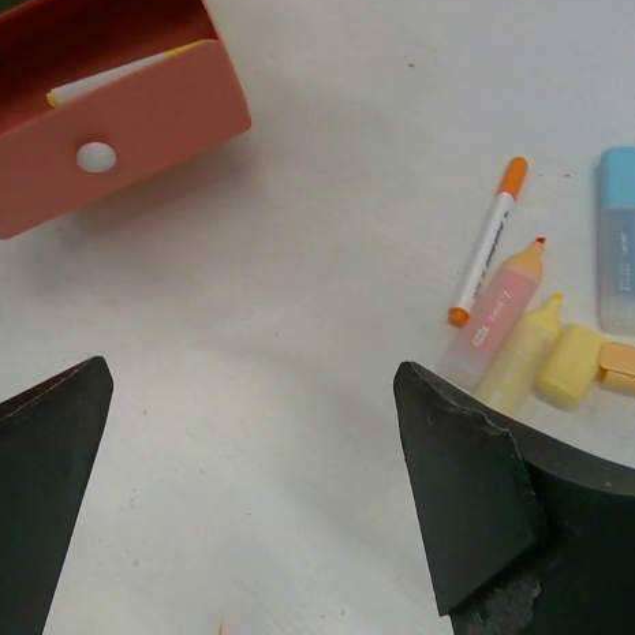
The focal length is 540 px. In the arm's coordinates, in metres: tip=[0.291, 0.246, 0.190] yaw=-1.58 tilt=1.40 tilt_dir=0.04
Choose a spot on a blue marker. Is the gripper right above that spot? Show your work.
Blue marker: pixel (623, 205)
Spot straight below the gripper: (344, 491)
Gap right in the image ~ 0.173 m
Gap up in the image ~ 0.147 m
Image right, in the arm's axes = (cos(yaw), sin(yaw)) = (cos(-1.58), sin(-1.58)) = (-0.009, -1.000)
Image up, in the arm's axes = (-sin(yaw), cos(yaw)) = (1.000, -0.009)
Move = gap right * image right + gap up * image up = 0.173 * (-0.009, -1.000) + 0.147 * (1.000, -0.009) = (0.145, -0.174) m
Goal = tip + move = (0.291, 0.246) + (0.145, -0.174) = (0.436, 0.072) m
Length of the move = sqrt(0.145**2 + (-0.174)**2) = 0.226 m
Lined up (within 0.02 m)? 0.226 >= 0.02, so no
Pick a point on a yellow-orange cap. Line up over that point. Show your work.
Yellow-orange cap: pixel (516, 170)
Spot straight below the gripper: (344, 491)
Gap right in the image ~ 0.125 m
Gap up in the image ~ 0.191 m
Image right, in the arm's axes = (cos(yaw), sin(yaw)) = (cos(-1.58), sin(-1.58)) = (-0.009, -1.000)
Image up, in the arm's axes = (-sin(yaw), cos(yaw)) = (1.000, -0.009)
Move = gap right * image right + gap up * image up = 0.125 * (-0.009, -1.000) + 0.191 * (1.000, -0.009) = (0.190, -0.127) m
Goal = tip + move = (0.291, 0.246) + (0.190, -0.127) = (0.481, 0.119) m
Length of the move = sqrt(0.190**2 + (-0.127)**2) = 0.229 m
Lined up to begin with (within 0.02 m)? 0.229 >= 0.02, so no
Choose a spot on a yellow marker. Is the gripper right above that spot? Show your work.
Yellow marker: pixel (505, 388)
Spot straight below the gripper: (344, 491)
Gap right in the image ~ 0.091 m
Gap up in the image ~ 0.046 m
Image right, in the arm's axes = (cos(yaw), sin(yaw)) = (cos(-1.58), sin(-1.58)) = (-0.009, -1.000)
Image up, in the arm's axes = (-sin(yaw), cos(yaw)) = (1.000, -0.009)
Move = gap right * image right + gap up * image up = 0.091 * (-0.009, -1.000) + 0.046 * (1.000, -0.009) = (0.045, -0.091) m
Goal = tip + move = (0.291, 0.246) + (0.045, -0.091) = (0.336, 0.155) m
Length of the move = sqrt(0.045**2 + (-0.091)**2) = 0.102 m
Lined up (within 0.02 m)? 0.102 >= 0.02, so no
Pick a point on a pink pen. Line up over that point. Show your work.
Pink pen: pixel (508, 294)
Spot straight below the gripper: (344, 491)
Gap right in the image ~ 0.102 m
Gap up in the image ~ 0.101 m
Image right, in the arm's axes = (cos(yaw), sin(yaw)) = (cos(-1.58), sin(-1.58)) = (-0.009, -1.000)
Image up, in the arm's axes = (-sin(yaw), cos(yaw)) = (1.000, -0.009)
Move = gap right * image right + gap up * image up = 0.102 * (-0.009, -1.000) + 0.101 * (1.000, -0.009) = (0.100, -0.103) m
Goal = tip + move = (0.291, 0.246) + (0.100, -0.103) = (0.391, 0.143) m
Length of the move = sqrt(0.100**2 + (-0.103)**2) = 0.144 m
Lined up to begin with (within 0.02 m)? 0.144 >= 0.02, so no
